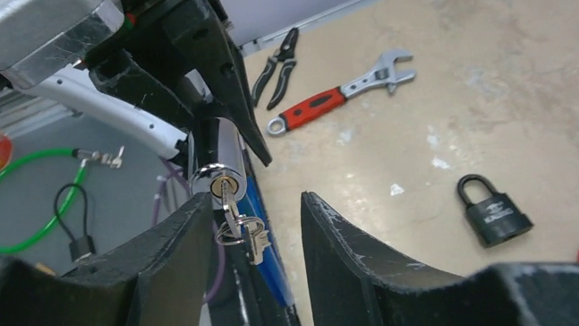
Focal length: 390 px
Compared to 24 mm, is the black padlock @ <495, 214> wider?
Yes.
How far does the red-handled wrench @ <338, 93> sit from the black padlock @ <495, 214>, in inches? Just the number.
10.7
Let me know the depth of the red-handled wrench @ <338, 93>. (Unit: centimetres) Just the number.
61.2
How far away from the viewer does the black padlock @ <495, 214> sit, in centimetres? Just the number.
45.6
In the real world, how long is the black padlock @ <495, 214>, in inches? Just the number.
3.5
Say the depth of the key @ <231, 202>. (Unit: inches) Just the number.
6.4
